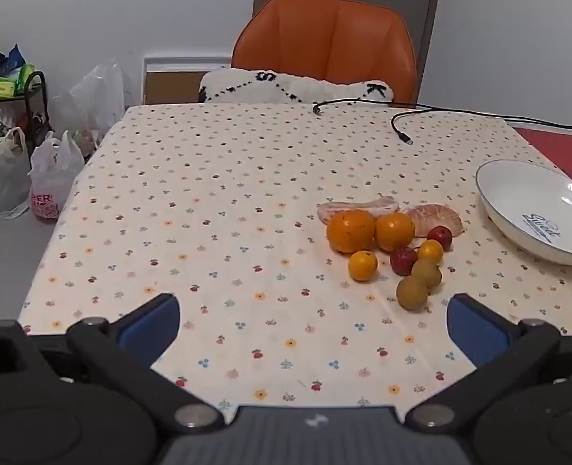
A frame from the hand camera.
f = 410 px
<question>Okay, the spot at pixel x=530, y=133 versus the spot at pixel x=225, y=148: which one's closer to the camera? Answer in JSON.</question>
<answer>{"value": "spot at pixel x=225, y=148"}</answer>
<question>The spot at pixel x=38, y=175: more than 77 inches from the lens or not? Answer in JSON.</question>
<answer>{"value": false}</answer>
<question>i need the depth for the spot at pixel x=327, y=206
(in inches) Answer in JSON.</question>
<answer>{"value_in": 16.0}</answer>
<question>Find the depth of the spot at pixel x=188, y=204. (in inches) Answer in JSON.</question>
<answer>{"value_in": 16.1}</answer>
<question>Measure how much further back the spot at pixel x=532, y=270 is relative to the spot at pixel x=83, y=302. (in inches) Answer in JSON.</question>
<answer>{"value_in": 2.7}</answer>
